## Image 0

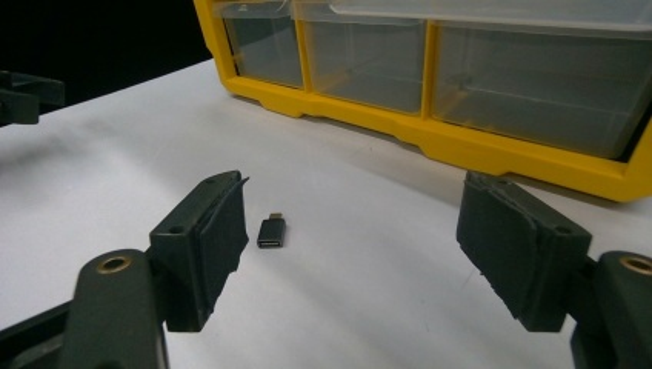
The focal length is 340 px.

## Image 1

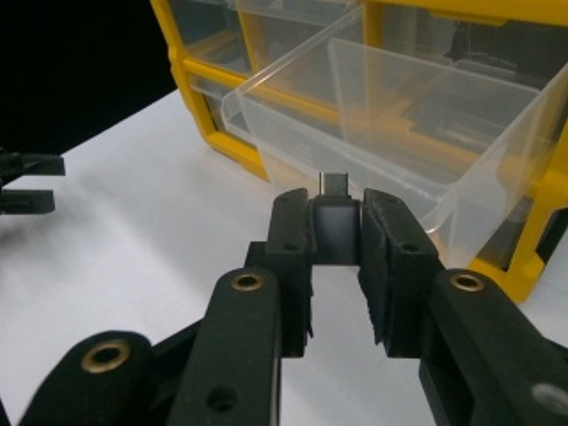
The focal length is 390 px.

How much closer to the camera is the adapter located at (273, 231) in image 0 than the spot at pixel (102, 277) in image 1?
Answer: 0.188 m.
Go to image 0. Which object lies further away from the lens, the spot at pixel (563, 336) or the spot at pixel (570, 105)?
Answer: The spot at pixel (570, 105).
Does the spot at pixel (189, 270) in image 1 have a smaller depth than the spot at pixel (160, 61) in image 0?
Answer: Yes.
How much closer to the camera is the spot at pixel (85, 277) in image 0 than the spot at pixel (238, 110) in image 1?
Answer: 0.128 m.
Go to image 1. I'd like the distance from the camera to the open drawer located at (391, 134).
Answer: 0.222 m.
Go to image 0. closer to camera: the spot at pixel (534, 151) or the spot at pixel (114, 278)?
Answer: The spot at pixel (114, 278).
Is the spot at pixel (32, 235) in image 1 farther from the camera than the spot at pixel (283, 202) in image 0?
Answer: Yes.
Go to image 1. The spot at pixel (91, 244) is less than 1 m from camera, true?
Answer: Yes.
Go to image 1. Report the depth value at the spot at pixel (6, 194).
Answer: 0.364 m.
